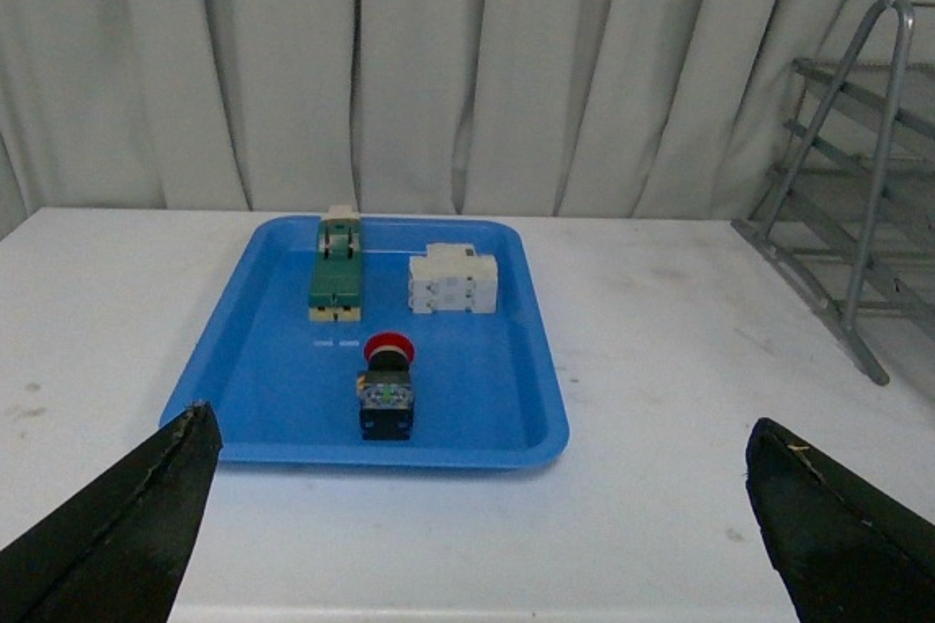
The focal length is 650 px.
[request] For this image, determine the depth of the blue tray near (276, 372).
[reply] 0.515 m
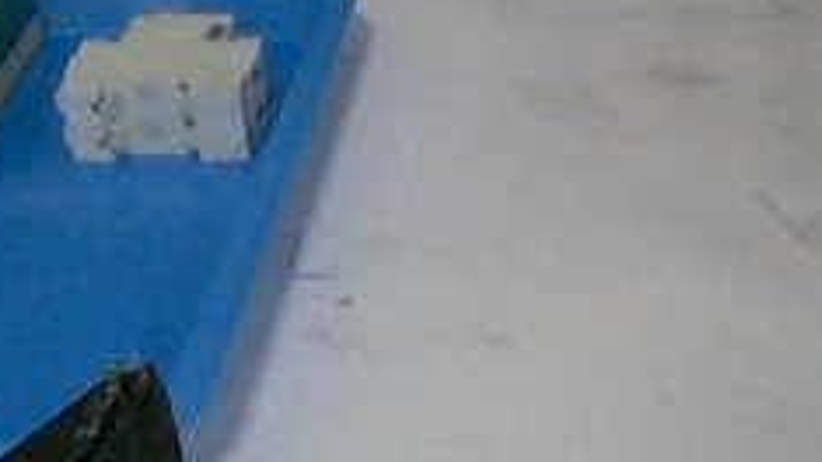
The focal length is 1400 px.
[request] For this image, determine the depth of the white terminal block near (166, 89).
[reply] 0.576 m
